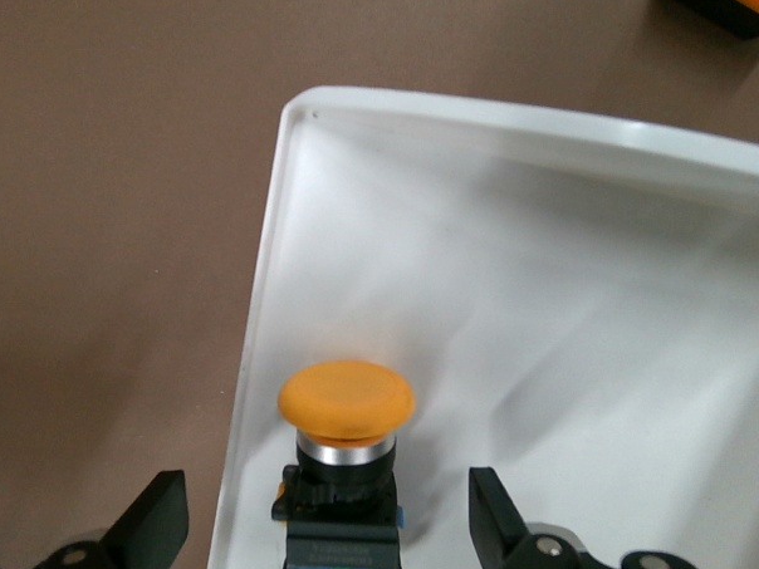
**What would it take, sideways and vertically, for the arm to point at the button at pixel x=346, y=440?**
0.006 m to the right, 0.017 m up

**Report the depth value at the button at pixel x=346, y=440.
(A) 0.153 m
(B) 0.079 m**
(A)

